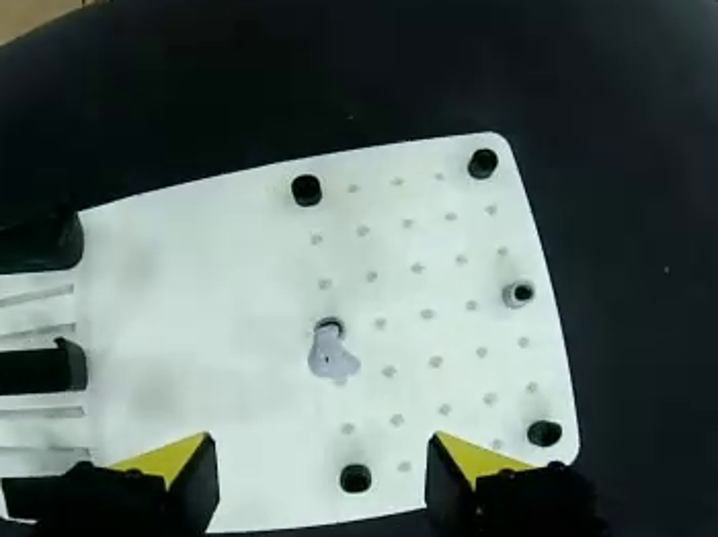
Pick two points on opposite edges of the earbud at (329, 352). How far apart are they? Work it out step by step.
Real size ~ 2.2 cm
Endpoints: (316, 325), (343, 382)
Size in pixels = sqrt((343 - 316)**2 + (382 - 325)**2) = 63 px
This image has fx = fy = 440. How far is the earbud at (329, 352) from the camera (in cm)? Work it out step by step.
Depth = focal length * real size / size in pixels = 440 * 2.2 / 63 = 15.4 cm
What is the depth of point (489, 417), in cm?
16.6
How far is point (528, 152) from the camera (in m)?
0.195
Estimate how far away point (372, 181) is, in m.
0.189
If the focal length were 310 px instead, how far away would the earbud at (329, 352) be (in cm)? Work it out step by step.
Depth = focal length * real size / size in pixels = 310 * 2.2 / 63 = 10.8 cm
